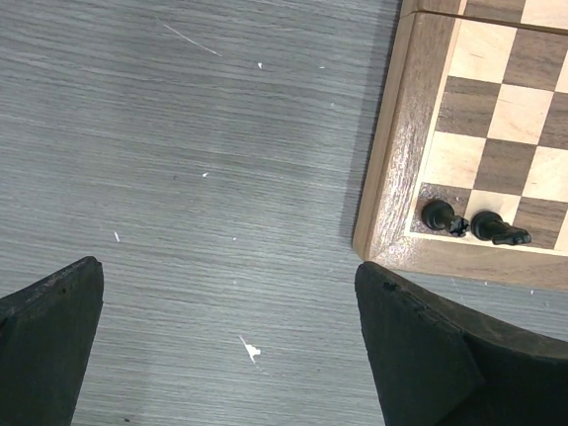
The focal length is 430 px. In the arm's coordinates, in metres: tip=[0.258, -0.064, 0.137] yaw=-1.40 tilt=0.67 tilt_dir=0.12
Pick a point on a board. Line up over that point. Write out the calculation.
Board: pixel (519, 104)
Going straight down, the gripper lands at: (222, 202)
Error right in the image ~ 0.164 m
Error up in the image ~ 0.060 m
Image right, in the arm's axes = (cos(yaw), sin(yaw)) = (cos(-1.40), sin(-1.40)) = (0.170, -0.985)
Image up, in the arm's axes = (-sin(yaw), cos(yaw)) = (0.985, 0.170)
Move = error right * image right + error up * image up = 0.164 * (0.170, -0.985) + 0.060 * (0.985, 0.170) = (0.087, -0.151) m
Target = tip + move = (0.258, -0.064) + (0.087, -0.151) = (0.345, -0.215) m
Distance to move = sqrt(0.087**2 + (-0.151)**2) = 0.174 m
Lined up to begin with (within 0.02 m)? 0.174 >= 0.02, so no
